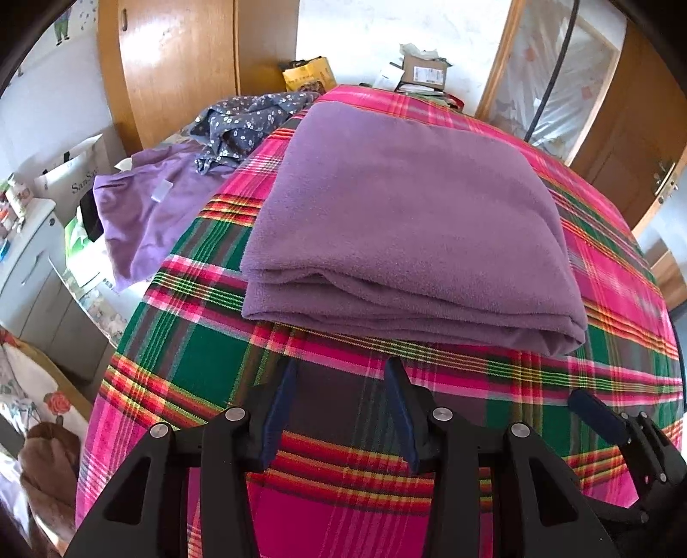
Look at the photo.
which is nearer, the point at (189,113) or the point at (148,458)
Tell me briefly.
I'd say the point at (148,458).

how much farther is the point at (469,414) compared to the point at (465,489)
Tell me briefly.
About 7.6 cm.

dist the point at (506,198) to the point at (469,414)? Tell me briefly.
My estimate is 14.1 cm.

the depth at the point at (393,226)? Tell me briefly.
12.6 cm, roughly.

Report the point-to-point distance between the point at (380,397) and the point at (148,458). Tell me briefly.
About 10.6 cm apart.

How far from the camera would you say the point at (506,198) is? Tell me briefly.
Estimated at 14.8 cm.

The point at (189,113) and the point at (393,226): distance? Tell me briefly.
~101.2 cm

